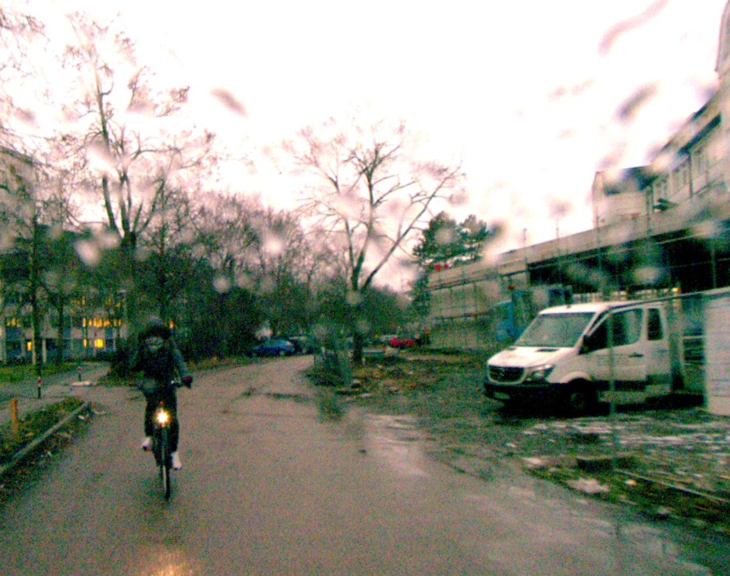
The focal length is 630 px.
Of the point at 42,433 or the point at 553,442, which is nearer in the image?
the point at 42,433

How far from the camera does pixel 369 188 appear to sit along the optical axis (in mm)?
27376

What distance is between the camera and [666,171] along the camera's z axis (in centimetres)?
7378

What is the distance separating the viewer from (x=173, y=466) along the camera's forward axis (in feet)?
21.7

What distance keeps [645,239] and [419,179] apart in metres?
10.8

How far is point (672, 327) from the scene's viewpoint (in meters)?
6.80

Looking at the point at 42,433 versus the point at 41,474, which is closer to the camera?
the point at 41,474

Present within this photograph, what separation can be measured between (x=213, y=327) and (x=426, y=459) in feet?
128

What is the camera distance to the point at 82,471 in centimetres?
758

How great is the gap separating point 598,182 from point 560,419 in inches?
3191

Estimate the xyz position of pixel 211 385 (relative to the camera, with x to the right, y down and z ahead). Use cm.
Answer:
(-577, 356, 2232)

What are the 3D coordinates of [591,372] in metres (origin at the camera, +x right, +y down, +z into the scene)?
(4.13, 1.70, 13.59)

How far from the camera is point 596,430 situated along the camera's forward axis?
40.6 feet

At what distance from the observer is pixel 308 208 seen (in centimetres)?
2823

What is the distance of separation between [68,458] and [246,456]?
8.70ft

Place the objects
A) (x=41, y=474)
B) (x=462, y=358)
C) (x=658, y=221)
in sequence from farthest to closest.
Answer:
(x=462, y=358), (x=658, y=221), (x=41, y=474)

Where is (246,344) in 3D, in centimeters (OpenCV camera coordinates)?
(-1120, 516, 5674)

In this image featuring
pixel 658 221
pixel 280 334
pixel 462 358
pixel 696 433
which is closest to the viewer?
pixel 696 433

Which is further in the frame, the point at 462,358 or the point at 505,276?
the point at 505,276

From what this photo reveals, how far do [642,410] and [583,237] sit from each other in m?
17.6

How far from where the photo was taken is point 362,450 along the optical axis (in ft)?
32.3

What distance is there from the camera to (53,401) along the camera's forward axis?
1613 centimetres

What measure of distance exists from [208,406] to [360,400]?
3.91 m
